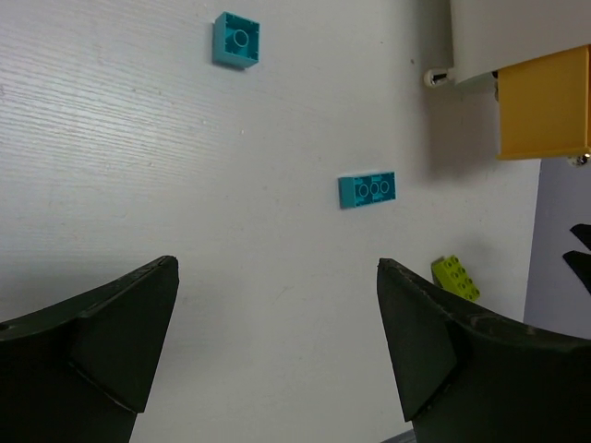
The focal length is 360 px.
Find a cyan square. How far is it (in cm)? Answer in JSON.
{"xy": [237, 41], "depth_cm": 29.4}
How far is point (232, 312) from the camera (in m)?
0.33
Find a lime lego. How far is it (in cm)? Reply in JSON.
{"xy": [454, 278], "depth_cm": 47.2}
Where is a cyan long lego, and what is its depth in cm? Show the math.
Position in the image: (367, 189)
Edges: (365, 176), (368, 204)
Apparent span = sqrt((368 - 365)^2 + (204 - 176)^2) = 28 px
Real span: about 3.1 cm
Depth = focal length * real span / apparent span = 360 * 3.1 / 28 = 39.9 cm
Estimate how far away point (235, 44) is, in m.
0.28
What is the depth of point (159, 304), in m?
0.13
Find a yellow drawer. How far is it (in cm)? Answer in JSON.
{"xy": [545, 103], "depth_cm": 32.6}
